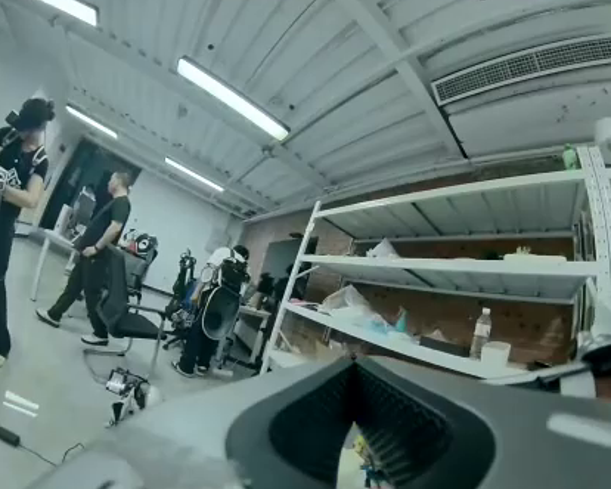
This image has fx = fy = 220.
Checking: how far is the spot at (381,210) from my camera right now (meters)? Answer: 1.468 meters from the camera.
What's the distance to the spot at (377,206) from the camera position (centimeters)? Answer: 140.4 centimeters, roughly.
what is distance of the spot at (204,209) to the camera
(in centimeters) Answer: Close to 506.1 centimeters.
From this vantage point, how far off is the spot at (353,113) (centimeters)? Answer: Looks like 191.8 centimeters.
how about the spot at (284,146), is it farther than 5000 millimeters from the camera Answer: no
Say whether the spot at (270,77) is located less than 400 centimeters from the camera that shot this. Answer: yes
